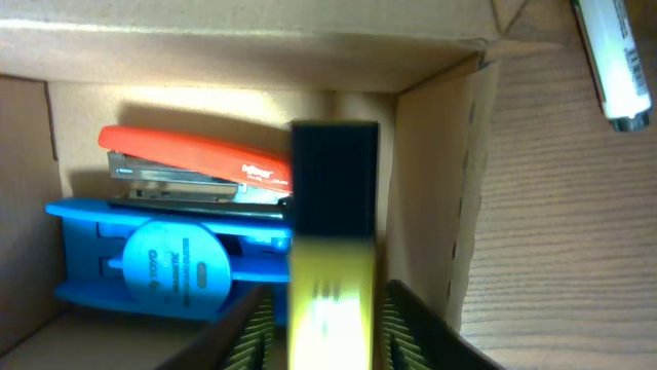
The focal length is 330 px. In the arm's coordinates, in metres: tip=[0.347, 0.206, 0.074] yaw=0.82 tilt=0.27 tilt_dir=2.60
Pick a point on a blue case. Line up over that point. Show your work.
Blue case: at (158, 263)
Where the gripper would land: (324, 305)
Error right in the picture ≈ -0.083 m
Error up in the picture ≈ -0.013 m (as if seen from straight overhead; perspective puts the point's pixel above the landing spot)
Picture right, in the arm's axes = (cos(yaw), sin(yaw)) = (cos(0.82), sin(0.82)) = (0.682, 0.731)
Picture up, in the arm's axes = (-sin(yaw), cos(yaw)) = (-0.731, 0.682)
Move = error right × picture right + error up × picture up = -0.083 × (0.682, 0.731) + (-0.013) × (-0.731, 0.682) = (-0.047, -0.070) m
Goal = tip + move = (0.347, 0.206) + (-0.047, -0.070) = (0.300, 0.136) m
Length of the move = √((-0.047)² + (-0.070)²) = 0.084 m
Lined up already (within 0.02 m)? 0.084 ≥ 0.02, so no
